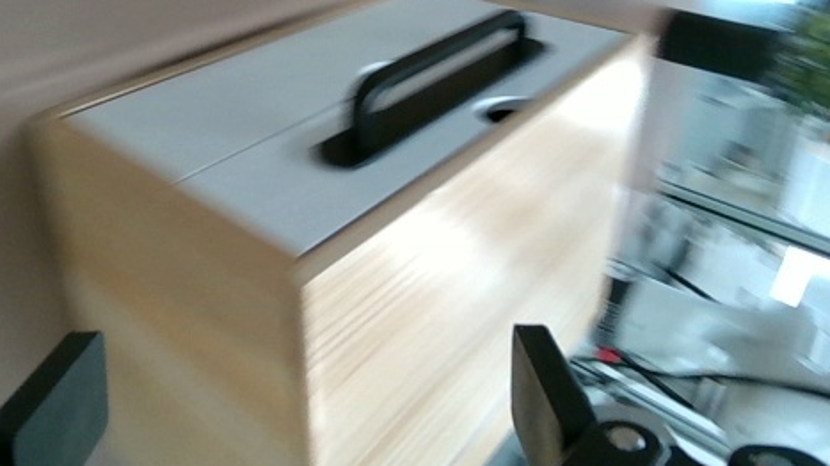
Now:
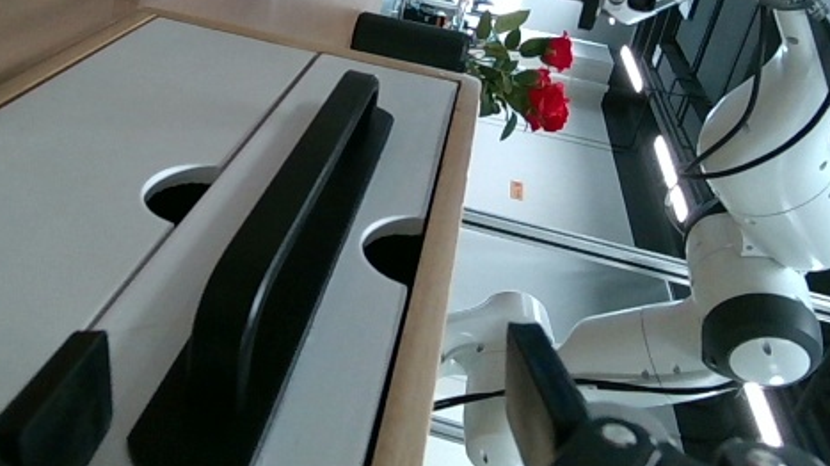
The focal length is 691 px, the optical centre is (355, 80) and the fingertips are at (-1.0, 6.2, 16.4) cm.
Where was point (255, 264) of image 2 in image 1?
[377, 78]
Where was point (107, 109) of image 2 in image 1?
[359, 33]
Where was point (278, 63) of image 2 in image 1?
[477, 11]
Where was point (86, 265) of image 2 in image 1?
[317, 95]
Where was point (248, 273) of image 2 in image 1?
[373, 81]
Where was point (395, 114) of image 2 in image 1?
[548, 46]
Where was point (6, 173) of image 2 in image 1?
[293, 58]
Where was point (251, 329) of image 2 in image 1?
[371, 105]
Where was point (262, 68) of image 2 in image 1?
[465, 14]
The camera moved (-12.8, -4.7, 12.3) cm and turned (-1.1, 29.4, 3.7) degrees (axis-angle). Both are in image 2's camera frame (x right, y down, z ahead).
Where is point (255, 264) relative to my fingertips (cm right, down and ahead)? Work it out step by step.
Same point in image 1: (377, 78)
Lens distortion: small
Corrected for the turn = (377, 78) rotated by (1.1, -29.4, -3.7) degrees = (-6, 74)
Shift in x = -6 - 255 = -261 px
Pixels from centre = -6 - 355 = -361 px
Depth = (focal length * move right - pixels from centre * move ahead) / shift = (691 * (-12.8) - (-361) * 12.3) / (-261) = (-8844.8 - (-4440.3)) / (-261) = -4404.5 / (-261) = 16.9 cm
Right of the camera = (x - centre x) * depth / focal length = (255 - 355) * 16.9 / 691 = -2.4 cm
Down from the camera = (y - centre y) * depth / focal length = (264 - 80) * 16.9 / 691 = 4.5 cm
Offset = (right, down, depth) - fingertips = (-2.4, 4.5, 16.9) - (-1.0, 6.2, 16.4) = (-1.4, -1.7, 0.5) cm
Between the fingers? maybe
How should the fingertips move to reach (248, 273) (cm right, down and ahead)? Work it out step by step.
Same point in image 1: (373, 81)
Lens distortion: small
Corrected for the turn = (373, 81) rotated by (1.1, -29.4, -3.7) degrees = (-11, 78)
Shift in x = -11 - 248 = -259 px
Pixels from centre = -11 - 355 = -366 px
Depth = (focal length * move right - pixels from centre * move ahead) / shift = (691 * (-12.8) - (-366) * 12.3) / (-259) = (-8844.8 - (-4501.8)) / (-259) = -4343 / (-259) = 16.8 cm
Right of the camera = (x - centre x) * depth / focal length = (248 - 355) * 16.8 / 691 = -2.6 cm
Down from the camera = (y - centre y) * depth / focal length = (273 - 80) * 16.8 / 691 = 4.7 cm
Offset = (right, down, depth) - fingertips = (-2.6, 4.7, 16.8) - (-1.0, 6.2, 16.4) = (-1.6, -1.5, 0.4) cm
Between the fingers? maybe
